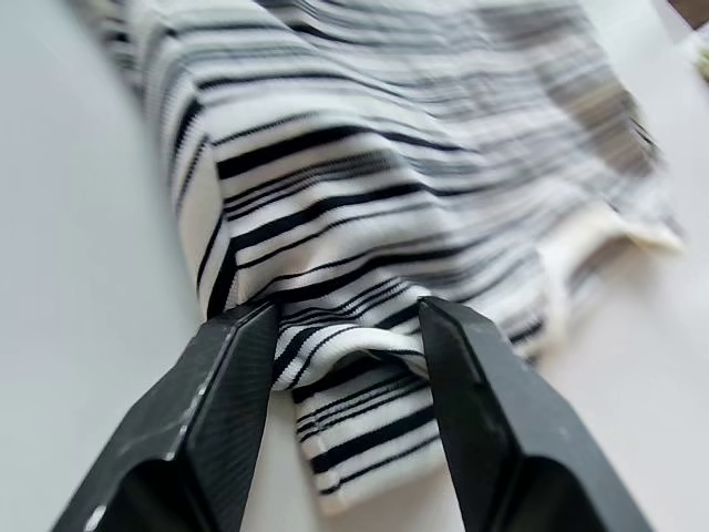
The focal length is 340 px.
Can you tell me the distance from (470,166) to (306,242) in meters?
0.087

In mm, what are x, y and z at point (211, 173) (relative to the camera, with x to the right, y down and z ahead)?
(-36, -28, 85)

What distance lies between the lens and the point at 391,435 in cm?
9.3

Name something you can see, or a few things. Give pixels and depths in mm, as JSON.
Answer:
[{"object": "striped fabric", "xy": [355, 334], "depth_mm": 92}]

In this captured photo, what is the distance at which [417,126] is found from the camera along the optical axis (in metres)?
0.129

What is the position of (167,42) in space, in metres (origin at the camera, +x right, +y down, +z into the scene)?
(-0.047, -0.062, 0.086)

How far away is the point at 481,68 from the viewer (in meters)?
0.166

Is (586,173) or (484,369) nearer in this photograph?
(484,369)

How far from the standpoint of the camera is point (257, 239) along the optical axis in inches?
3.48

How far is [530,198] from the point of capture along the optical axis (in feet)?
0.506

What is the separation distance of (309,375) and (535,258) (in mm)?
105

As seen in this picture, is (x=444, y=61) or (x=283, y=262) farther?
(x=444, y=61)

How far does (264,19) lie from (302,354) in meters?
0.095

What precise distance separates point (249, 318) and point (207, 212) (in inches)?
1.24

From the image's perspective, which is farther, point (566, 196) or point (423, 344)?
point (566, 196)

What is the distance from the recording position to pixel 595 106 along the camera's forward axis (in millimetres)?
201

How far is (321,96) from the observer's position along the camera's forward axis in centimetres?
9.6

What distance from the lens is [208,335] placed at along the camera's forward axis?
0.071 m
